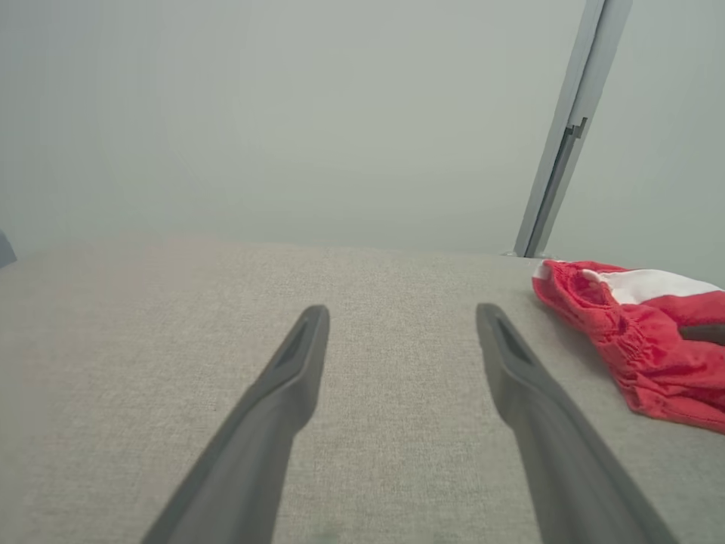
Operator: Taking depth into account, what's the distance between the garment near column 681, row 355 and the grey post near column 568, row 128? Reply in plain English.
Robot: 52.8 centimeters
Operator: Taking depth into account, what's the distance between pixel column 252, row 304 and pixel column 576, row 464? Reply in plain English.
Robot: 27.4 centimeters
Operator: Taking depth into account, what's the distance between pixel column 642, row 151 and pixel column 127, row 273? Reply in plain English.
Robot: 79.3 centimeters
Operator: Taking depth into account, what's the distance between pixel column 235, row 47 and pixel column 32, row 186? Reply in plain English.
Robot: 40.7 centimeters
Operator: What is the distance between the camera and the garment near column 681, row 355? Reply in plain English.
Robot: It's about 21.3 centimeters away.
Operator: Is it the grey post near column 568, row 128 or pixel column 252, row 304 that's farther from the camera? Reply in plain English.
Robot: The grey post near column 568, row 128, by depth.
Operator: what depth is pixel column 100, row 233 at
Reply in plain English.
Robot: I'd say 68.9 centimeters.
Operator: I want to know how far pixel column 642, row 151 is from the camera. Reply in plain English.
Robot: Maybe 61.8 centimeters.
